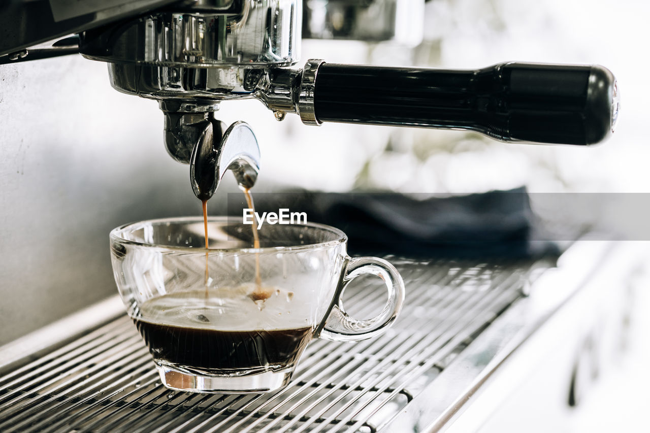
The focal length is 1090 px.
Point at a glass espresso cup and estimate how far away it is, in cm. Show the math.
Position in the image: (240, 298)
Opposite edges: (121, 296), (401, 301)
Span in the image = √((401 - 121)² + (301 - 296)²) = 280 px
Physical span ≈ 10.2 cm
Distance from the camera = focal length · physical span / span in the image = 1090 · 10.2 / 280 = 39.7 cm
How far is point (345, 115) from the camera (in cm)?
35.9
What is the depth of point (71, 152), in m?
0.47
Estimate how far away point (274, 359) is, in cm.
39.8
